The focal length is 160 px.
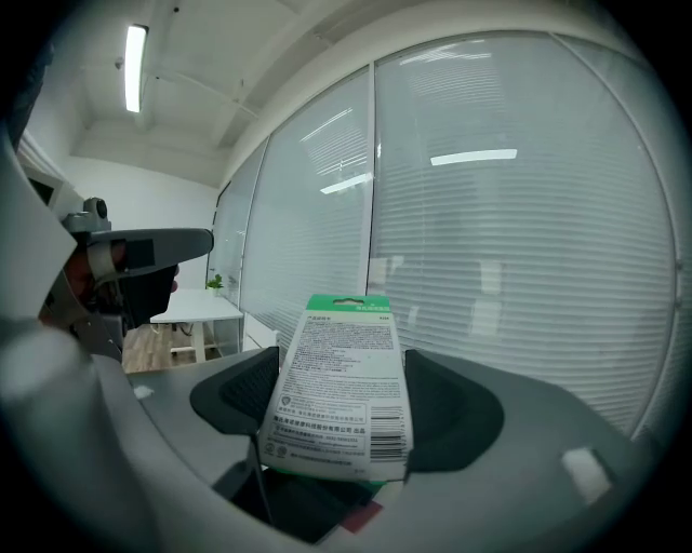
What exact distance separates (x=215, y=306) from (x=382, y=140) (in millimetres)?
1434

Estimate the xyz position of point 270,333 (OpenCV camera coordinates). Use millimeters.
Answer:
(-306, 242, 611)

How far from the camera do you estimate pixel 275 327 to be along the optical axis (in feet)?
2.63

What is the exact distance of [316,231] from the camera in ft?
2.14

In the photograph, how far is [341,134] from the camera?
2.006ft

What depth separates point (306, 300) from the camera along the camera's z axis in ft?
2.18

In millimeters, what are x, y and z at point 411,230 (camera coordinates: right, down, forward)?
(182, -121, 430)

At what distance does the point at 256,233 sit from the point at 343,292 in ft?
2.67

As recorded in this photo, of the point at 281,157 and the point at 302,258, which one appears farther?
the point at 281,157

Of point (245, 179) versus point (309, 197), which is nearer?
point (309, 197)

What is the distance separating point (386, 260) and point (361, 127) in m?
0.58

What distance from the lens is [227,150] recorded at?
87.48 inches

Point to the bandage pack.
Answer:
(341, 390)

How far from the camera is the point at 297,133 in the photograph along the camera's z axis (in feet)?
2.76

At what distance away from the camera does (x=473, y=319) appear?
326 mm

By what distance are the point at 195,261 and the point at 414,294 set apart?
3139 millimetres

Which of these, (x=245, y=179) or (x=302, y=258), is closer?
(x=302, y=258)

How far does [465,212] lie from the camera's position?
0.34m
